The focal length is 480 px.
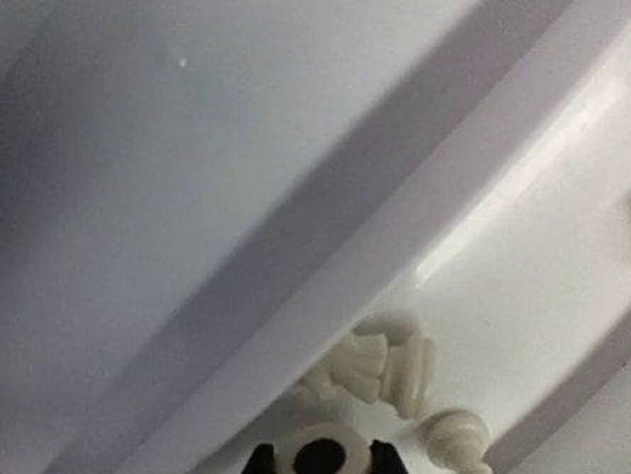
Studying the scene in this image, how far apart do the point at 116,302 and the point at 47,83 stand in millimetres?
49

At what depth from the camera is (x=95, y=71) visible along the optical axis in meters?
0.085

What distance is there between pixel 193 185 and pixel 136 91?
0.022 metres

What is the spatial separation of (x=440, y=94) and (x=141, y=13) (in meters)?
0.061

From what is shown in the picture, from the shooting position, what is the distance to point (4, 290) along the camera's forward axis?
96 millimetres

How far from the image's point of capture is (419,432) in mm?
106

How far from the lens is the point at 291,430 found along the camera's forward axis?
4.10 inches

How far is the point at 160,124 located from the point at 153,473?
80mm

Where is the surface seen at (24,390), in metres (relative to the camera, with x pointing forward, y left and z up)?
(0.103, 0.074, -0.040)

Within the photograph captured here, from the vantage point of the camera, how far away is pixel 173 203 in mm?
92

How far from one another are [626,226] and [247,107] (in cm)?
8.9

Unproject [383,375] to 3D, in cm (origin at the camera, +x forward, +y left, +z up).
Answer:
(9.3, -1.4, -2.8)

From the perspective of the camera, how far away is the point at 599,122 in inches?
3.50

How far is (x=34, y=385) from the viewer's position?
0.102 metres

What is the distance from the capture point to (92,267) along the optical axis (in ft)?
0.311

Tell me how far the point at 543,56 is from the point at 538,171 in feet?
0.079

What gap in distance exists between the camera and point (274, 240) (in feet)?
0.309

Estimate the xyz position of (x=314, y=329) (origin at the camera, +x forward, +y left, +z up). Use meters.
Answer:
(0.096, 0.000, -0.019)
